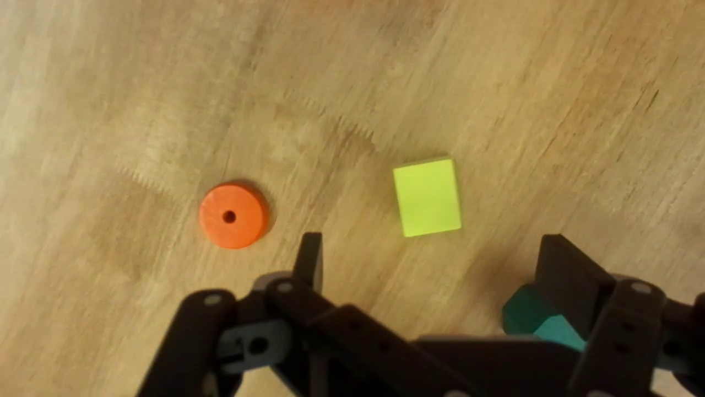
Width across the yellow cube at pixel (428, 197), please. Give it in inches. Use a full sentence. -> The span of the yellow cube at pixel (428, 197) from edge to edge is 1.1 inches.
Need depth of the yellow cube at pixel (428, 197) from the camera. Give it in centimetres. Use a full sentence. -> The yellow cube at pixel (428, 197) lies at roughly 19.2 centimetres from the camera.
